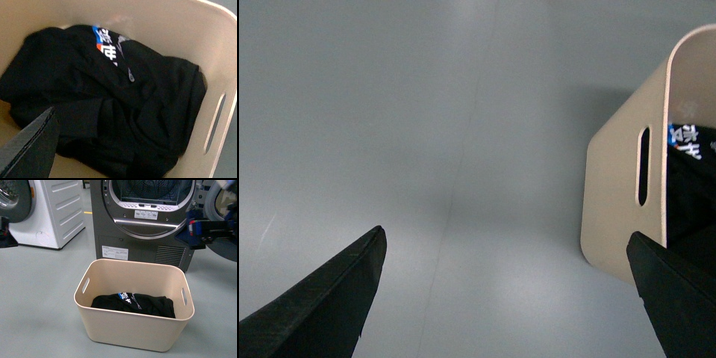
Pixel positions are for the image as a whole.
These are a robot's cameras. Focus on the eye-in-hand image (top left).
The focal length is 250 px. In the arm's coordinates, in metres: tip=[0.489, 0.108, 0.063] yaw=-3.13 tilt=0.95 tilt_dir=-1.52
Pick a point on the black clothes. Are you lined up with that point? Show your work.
Black clothes: pixel (103, 109)
Going straight down, the gripper lands at: (146, 154)
Error right in the picture ≈ -0.069 m
Error up in the picture ≈ 0.064 m
Picture right, in the arm's axes = (cos(yaw), sin(yaw)) = (cos(-3.13), sin(-3.13)) = (-1.000, -0.012)
Picture up, in the arm's axes = (-sin(yaw), cos(yaw)) = (0.012, -1.000)
Move = error right · picture right + error up · picture up = -0.069 · (-1.000, -0.012) + 0.064 · (0.012, -1.000) = (0.070, -0.063) m
Target = tip + move = (0.489, 0.108) + (0.070, -0.063) = (0.559, 0.045) m
Length of the move = √(0.070² + (-0.063)²) = 0.094 m
Lined up (within 0.02 m)? 0.094 ≥ 0.02, so no
